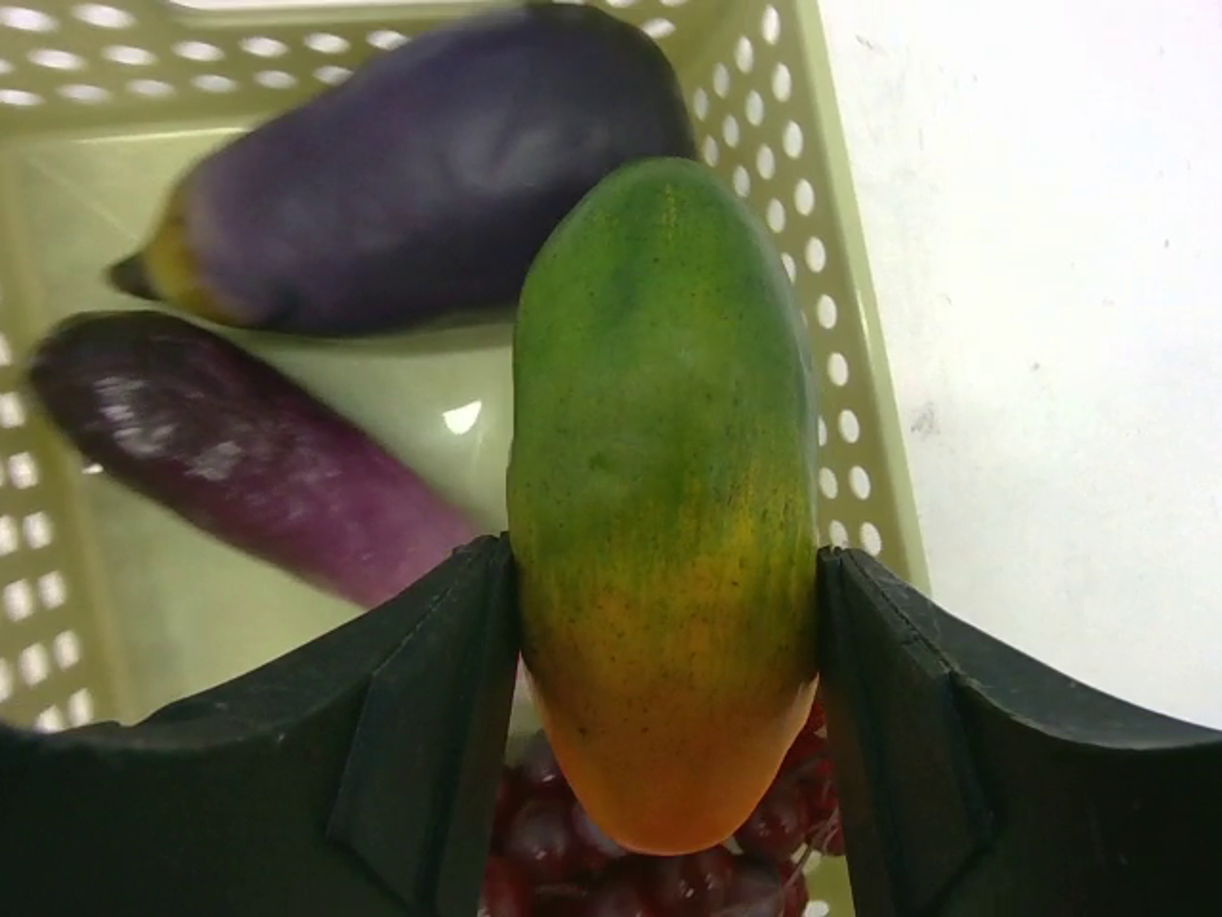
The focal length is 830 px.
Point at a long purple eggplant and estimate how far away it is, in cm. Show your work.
Position in the image: (197, 425)
Edges: (203, 529), (291, 382)
Size in the image = √((291 − 203)² + (529 − 382)²) = 171 px
True size ≈ 4.1 cm
Distance = focal length × true size ÷ size in the image = 830 × 4.1 ÷ 171 = 19.9 cm
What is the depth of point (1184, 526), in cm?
34.0
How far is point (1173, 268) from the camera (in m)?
0.341
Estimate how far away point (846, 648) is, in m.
0.118
